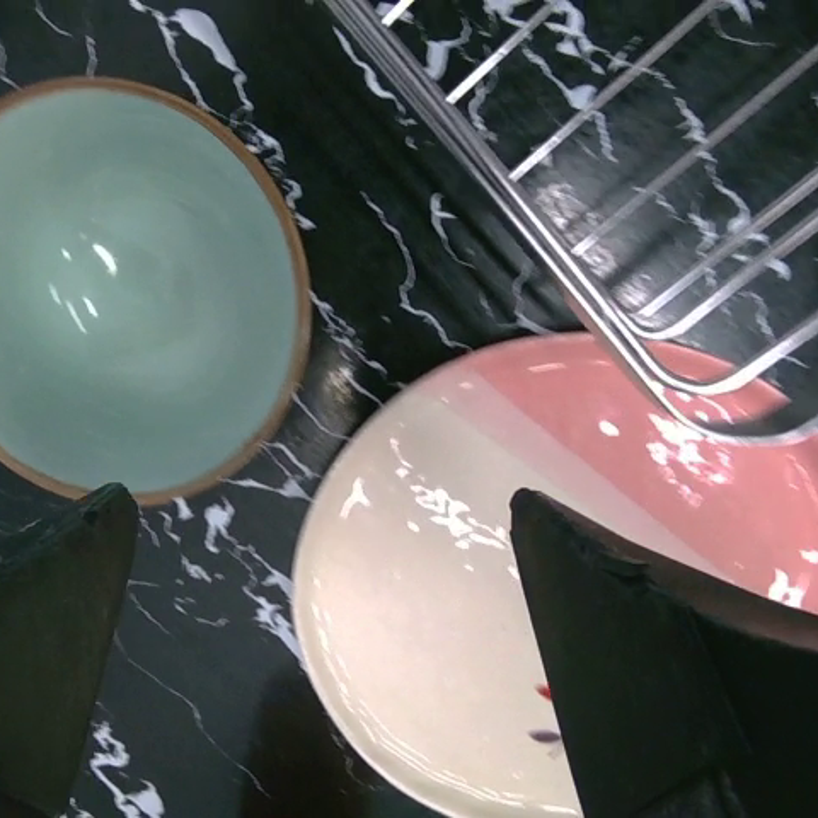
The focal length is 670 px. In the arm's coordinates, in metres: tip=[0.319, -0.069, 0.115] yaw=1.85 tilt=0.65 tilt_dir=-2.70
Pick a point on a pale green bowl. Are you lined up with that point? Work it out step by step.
Pale green bowl: at (106, 280)
Where the gripper would land if lowered straight down: (363, 406)
Offset right in the picture ≈ -0.084 m
Offset up in the picture ≈ 0.046 m
Picture right, in the arm's axes = (cos(yaw), sin(yaw)) = (cos(1.85), sin(1.85)) = (-0.276, 0.961)
Picture up, in the arm's axes = (-sin(yaw), cos(yaw)) = (-0.961, -0.276)
Move = offset right · picture right + offset up · picture up = -0.084 · (-0.276, 0.961) + 0.046 · (-0.961, -0.276) = (-0.021, -0.093) m
New position = tip + move = (0.319, -0.069) + (-0.021, -0.093) = (0.298, -0.162) m
Length of the move = √((-0.021)² + (-0.093)²) = 0.095 m
Lined up (within 0.02 m)? 0.095 ≥ 0.02, so no
